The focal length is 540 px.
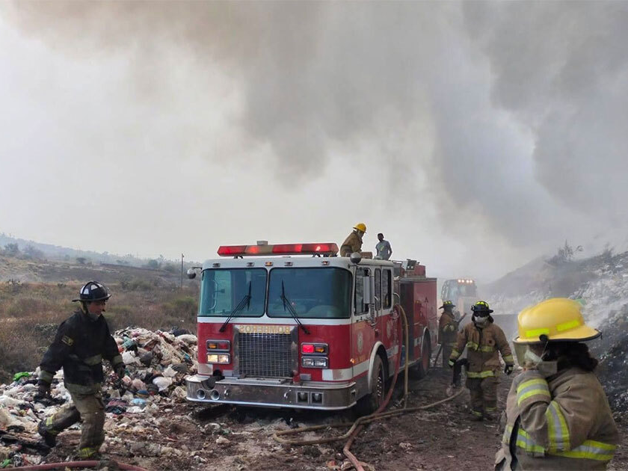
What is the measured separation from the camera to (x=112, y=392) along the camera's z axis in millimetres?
8036

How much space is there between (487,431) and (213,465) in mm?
3642

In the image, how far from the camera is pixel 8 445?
18.2 ft

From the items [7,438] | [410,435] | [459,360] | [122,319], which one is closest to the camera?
[7,438]

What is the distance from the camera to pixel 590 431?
7.40 feet

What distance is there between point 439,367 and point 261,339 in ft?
22.7

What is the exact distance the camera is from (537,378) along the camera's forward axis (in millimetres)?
2303

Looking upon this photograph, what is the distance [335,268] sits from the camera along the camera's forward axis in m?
6.74

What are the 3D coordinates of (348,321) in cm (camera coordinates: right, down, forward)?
(42, 105, 661)

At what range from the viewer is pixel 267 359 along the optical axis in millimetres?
6690

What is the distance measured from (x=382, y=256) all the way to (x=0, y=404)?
7.22 meters

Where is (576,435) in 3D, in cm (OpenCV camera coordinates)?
(102, 78, 217)

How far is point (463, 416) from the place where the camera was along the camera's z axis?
7.88 meters

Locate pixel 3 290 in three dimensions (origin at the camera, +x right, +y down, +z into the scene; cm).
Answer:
(-1448, 257, 2421)

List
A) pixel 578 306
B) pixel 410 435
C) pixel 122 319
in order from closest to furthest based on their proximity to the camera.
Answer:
pixel 578 306
pixel 410 435
pixel 122 319

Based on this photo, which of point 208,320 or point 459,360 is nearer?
point 208,320

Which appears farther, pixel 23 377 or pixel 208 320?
pixel 23 377

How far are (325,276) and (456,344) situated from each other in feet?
7.66

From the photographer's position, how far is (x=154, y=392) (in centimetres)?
838

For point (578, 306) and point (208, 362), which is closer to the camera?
point (578, 306)

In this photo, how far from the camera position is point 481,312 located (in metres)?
7.61

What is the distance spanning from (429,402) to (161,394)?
4.29m

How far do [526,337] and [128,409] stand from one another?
21.5 feet
